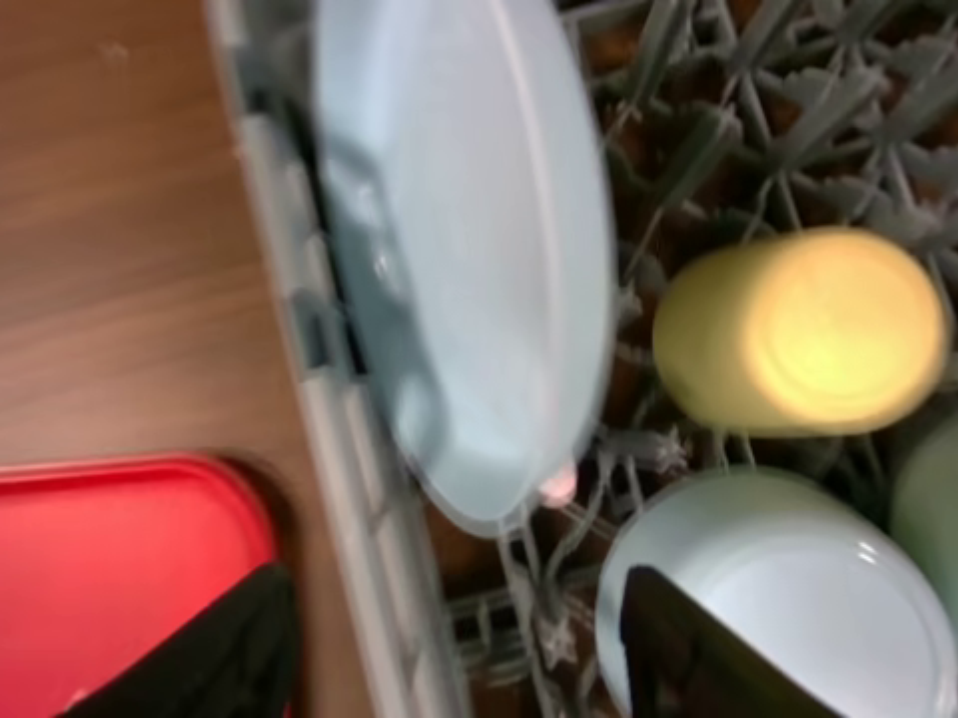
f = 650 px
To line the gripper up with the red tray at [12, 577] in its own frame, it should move 0.22 m left and 0.16 m down.
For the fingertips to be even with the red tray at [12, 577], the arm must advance 0.17 m.
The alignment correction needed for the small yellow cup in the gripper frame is 0.10 m right and 0.00 m up.
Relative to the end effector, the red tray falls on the left.
